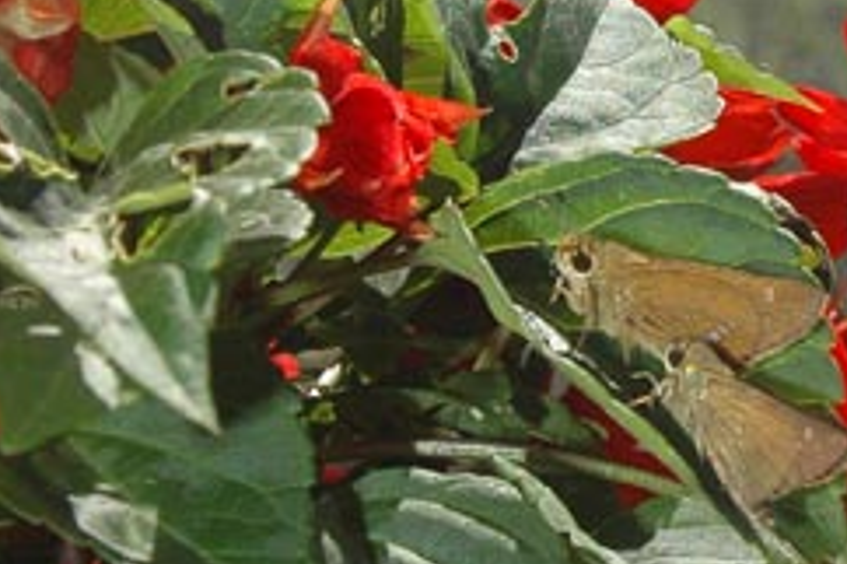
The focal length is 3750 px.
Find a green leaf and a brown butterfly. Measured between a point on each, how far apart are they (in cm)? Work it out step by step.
Green leaf: pixel (638, 211), depth ≈ 29.4 cm
Brown butterfly: pixel (684, 299), depth ≈ 28.9 cm
Difference in the image plane ≈ 0.7 cm
Depth difference = 29.4 − 28.9 = 0.5 cm
Straight-line distance = √(difference in the image plane² + depth difference²) = √(0.7² + 0.5²) = 0.9 cm
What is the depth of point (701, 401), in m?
0.285
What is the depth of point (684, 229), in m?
0.295
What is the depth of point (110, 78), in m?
0.296
